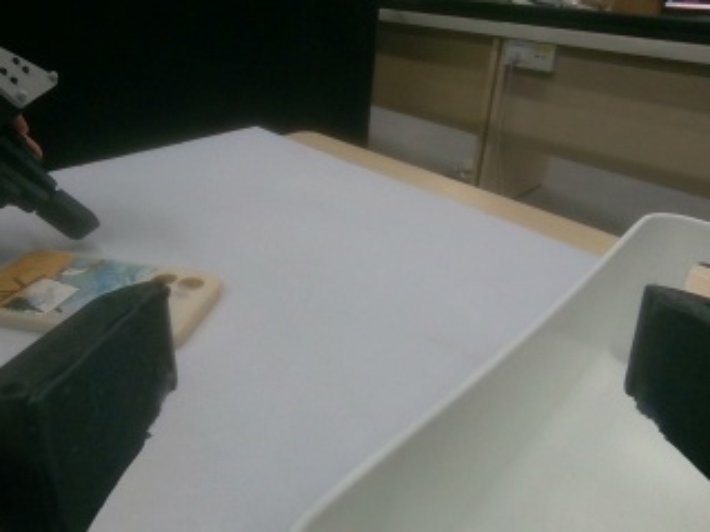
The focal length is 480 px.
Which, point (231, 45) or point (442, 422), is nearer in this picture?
point (442, 422)

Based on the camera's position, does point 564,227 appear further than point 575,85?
No

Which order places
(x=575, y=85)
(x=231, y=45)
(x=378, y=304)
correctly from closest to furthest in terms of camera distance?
(x=378, y=304) < (x=231, y=45) < (x=575, y=85)

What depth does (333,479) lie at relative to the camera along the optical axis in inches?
8.84

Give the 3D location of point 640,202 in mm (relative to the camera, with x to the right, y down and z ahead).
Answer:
(1151, -255, 1937)

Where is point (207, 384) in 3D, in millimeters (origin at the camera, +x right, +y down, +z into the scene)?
(-84, 68, 274)

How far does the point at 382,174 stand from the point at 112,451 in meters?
0.566

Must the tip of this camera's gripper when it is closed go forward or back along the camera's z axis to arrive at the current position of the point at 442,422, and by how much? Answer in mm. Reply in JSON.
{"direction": "forward", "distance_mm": 32}

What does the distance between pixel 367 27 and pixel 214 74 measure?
1.532ft

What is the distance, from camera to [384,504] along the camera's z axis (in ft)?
0.445

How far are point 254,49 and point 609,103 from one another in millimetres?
1092

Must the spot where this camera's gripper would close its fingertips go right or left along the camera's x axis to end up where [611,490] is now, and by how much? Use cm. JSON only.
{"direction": "right", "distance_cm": 11.2}

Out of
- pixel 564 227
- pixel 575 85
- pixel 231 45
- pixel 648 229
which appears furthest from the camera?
pixel 575 85

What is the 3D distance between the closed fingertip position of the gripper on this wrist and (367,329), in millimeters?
214

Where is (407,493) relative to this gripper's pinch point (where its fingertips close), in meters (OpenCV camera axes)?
(0.007, 0.063, 0.034)

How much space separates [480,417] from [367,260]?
0.242 meters

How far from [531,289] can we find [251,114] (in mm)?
1278

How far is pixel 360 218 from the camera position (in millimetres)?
469

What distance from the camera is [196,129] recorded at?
130.5 cm

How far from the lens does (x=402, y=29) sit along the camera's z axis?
6.276 ft

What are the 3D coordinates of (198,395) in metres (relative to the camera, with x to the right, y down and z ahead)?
(-0.087, 0.072, 0.267)

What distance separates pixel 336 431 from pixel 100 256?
10.27 inches

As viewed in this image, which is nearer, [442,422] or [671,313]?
[671,313]

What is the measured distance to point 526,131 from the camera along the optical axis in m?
1.705

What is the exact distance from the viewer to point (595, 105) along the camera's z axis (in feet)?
4.967

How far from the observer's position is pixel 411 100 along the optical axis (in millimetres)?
2009

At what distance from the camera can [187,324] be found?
1.032ft
